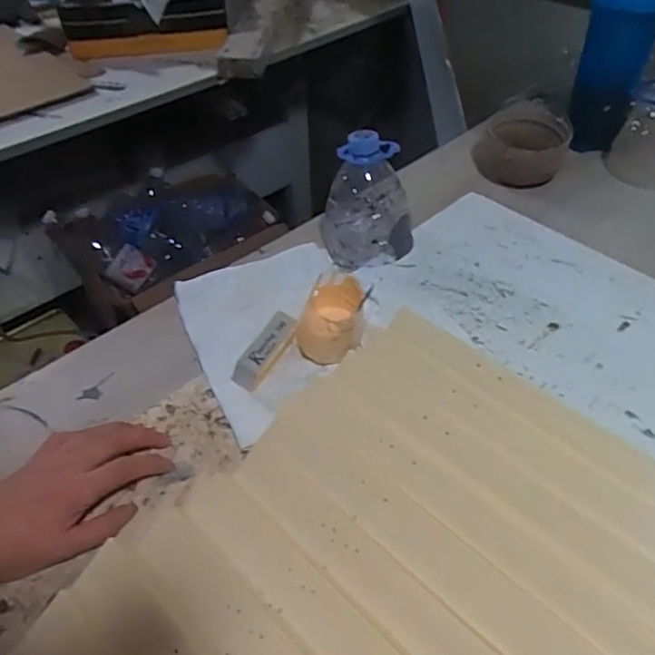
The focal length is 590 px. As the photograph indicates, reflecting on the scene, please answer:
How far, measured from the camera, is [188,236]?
1.447 metres

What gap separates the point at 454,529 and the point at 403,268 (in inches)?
14.34

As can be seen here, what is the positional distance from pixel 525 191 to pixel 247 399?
462 mm

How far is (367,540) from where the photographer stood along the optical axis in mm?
320

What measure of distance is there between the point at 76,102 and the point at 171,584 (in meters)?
0.974

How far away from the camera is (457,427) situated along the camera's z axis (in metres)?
0.366

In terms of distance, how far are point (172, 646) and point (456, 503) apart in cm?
16.4

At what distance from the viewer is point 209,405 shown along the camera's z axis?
0.521 meters

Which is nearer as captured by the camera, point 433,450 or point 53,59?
point 433,450

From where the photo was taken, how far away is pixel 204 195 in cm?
152.9

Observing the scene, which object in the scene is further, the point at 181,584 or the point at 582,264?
the point at 582,264

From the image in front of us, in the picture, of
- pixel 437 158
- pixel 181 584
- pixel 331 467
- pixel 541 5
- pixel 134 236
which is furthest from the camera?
pixel 134 236

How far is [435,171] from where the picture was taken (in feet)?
2.724

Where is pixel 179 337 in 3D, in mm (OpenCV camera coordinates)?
(-148, 10, 591)

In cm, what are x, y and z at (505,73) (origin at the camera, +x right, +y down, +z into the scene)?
(37.9, -54.1, 125.6)

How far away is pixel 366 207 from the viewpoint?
0.619 m

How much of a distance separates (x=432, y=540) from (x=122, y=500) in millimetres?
252

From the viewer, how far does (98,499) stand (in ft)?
1.429

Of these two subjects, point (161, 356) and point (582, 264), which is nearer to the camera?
point (161, 356)

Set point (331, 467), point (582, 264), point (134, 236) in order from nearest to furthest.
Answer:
point (331, 467) < point (582, 264) < point (134, 236)

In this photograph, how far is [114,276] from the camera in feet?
4.529

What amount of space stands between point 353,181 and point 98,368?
0.324 meters

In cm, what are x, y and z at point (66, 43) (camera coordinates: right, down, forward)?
(-52.0, -56.5, 117.8)
